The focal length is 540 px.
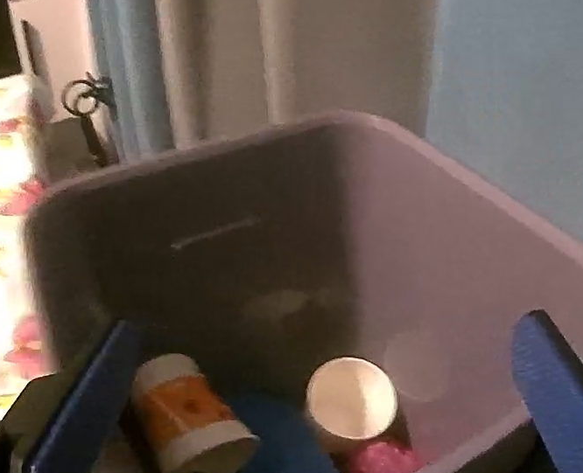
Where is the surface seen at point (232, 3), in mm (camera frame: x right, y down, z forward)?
(-47, -179, 389)

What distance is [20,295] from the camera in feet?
0.929

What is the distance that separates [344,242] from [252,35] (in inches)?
6.78

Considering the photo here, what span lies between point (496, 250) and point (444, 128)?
0.081m

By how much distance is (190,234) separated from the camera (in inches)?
13.43

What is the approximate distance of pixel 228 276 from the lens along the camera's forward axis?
0.370 metres

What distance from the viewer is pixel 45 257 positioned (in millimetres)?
258

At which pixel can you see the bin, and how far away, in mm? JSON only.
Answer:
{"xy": [544, 242], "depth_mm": 244}

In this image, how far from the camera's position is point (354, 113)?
35.3 centimetres

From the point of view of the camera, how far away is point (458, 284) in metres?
0.316

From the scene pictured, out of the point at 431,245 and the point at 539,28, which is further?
the point at 431,245

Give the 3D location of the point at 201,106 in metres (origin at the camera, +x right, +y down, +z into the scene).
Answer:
(-0.080, -0.114, 0.463)

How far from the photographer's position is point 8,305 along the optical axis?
276 millimetres

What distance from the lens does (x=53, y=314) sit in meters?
0.222

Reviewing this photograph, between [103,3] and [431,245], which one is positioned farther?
[103,3]

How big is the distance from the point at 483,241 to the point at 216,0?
27.5 cm

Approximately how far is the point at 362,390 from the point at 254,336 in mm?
95
